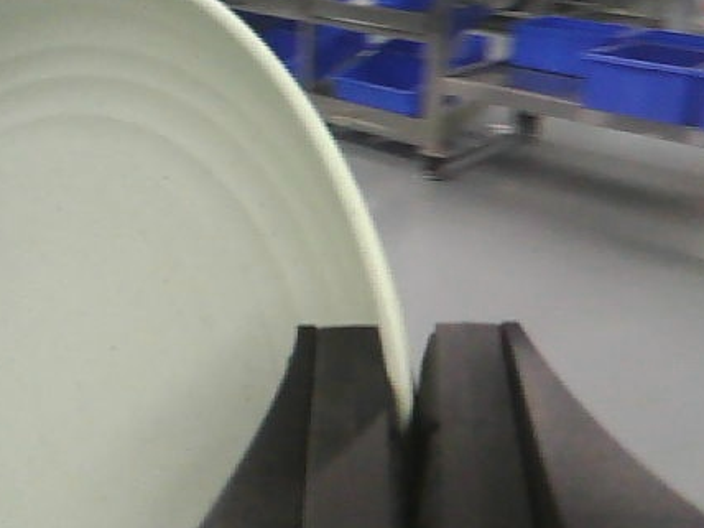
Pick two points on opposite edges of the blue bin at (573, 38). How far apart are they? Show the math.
Actual size: about 18.3 cm
Endpoints: (568, 75), (576, 19)
Size in pixels = sqrt((576 - 568)^2 + (75 - 19)^2) = 57 px
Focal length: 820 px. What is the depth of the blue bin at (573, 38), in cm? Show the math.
Distance from the camera = focal length * actual size / size in pixels = 820 * 18.3 / 57 = 263.3 cm
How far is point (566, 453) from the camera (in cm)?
8.5
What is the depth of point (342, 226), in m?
0.137
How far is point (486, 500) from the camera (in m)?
0.084
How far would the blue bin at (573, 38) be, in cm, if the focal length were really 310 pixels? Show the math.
Distance from the camera = focal length * actual size / size in pixels = 310 * 18.3 / 57 = 99.5 cm
